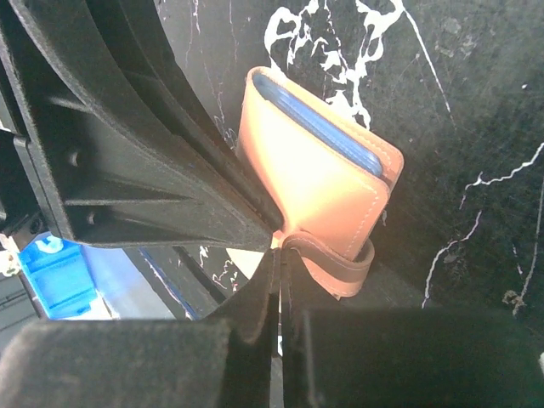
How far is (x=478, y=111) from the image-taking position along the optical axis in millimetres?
98

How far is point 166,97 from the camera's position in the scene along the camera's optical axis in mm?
135

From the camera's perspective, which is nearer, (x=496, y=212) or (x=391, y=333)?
(x=391, y=333)

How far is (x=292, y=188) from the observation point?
14.2 centimetres

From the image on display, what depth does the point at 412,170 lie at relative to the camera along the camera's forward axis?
121 mm

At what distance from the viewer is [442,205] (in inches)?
4.63

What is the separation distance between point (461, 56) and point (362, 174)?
0.145 feet

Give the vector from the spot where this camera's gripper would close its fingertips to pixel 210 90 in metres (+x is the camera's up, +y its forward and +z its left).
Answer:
(0.080, 0.047, 0.037)

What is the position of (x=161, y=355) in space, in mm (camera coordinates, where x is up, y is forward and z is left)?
(-13, 32, 9)

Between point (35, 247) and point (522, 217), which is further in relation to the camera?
point (35, 247)

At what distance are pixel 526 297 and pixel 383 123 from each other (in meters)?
0.070

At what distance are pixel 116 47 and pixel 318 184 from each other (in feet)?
0.273

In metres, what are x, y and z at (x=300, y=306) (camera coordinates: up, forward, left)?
(-0.023, 0.083, -0.007)

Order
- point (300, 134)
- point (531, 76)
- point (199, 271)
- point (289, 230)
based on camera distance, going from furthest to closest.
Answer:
point (199, 271)
point (289, 230)
point (300, 134)
point (531, 76)

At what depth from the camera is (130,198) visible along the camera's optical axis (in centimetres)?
13.7

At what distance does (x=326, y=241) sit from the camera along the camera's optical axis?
0.467ft

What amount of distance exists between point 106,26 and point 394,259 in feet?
0.432

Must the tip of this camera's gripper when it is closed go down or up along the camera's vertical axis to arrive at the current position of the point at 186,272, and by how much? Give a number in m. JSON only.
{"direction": "down", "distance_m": 0.045}

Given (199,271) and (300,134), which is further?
(199,271)

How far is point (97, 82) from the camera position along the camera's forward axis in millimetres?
108

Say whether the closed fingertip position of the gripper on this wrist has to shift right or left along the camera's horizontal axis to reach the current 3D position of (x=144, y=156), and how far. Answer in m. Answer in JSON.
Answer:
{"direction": "left", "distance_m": 0.049}

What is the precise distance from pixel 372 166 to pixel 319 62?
43 millimetres

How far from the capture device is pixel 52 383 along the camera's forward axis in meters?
0.031

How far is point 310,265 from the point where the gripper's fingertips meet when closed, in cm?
1.2

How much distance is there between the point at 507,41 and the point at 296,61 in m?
0.074

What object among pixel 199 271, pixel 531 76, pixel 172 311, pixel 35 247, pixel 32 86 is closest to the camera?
pixel 531 76

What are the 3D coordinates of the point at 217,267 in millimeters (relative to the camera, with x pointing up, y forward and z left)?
(-48, 284, 42)
